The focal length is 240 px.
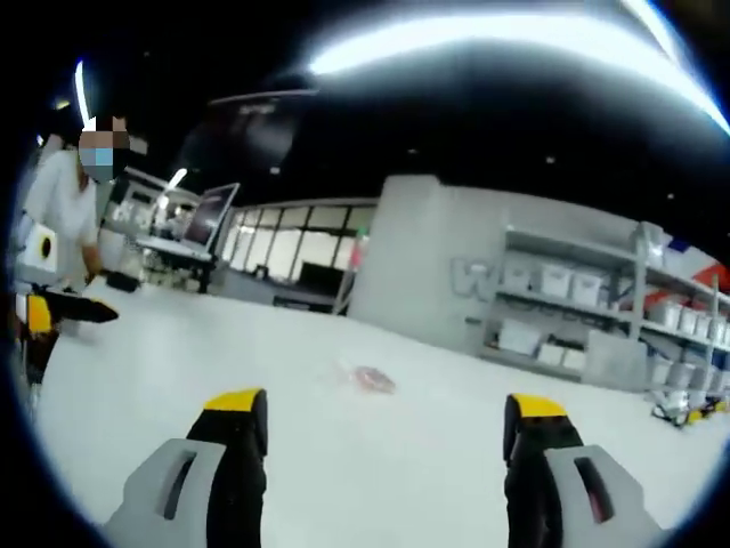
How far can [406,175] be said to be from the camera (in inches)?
123.66

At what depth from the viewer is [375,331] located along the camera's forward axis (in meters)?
1.082

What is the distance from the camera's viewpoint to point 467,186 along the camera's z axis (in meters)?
2.819

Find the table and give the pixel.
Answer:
(171, 354)

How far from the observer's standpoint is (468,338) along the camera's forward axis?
8.412 feet

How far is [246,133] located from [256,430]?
91.0 centimetres

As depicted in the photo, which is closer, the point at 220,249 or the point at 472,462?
the point at 472,462

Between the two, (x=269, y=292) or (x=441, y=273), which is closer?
(x=269, y=292)

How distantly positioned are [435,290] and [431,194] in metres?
1.252

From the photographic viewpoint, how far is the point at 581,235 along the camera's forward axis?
210.3 cm

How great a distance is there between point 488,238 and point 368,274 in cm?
156.8

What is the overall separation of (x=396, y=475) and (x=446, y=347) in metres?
2.633

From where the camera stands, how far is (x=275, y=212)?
5.055 meters

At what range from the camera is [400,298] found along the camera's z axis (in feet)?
9.663

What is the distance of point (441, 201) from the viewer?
294.1cm

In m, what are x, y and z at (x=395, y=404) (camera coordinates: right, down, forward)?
(0.023, 0.187, 0.345)

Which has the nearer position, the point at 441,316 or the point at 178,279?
the point at 441,316

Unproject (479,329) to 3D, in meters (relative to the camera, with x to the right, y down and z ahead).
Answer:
(1.109, 0.501, 2.527)
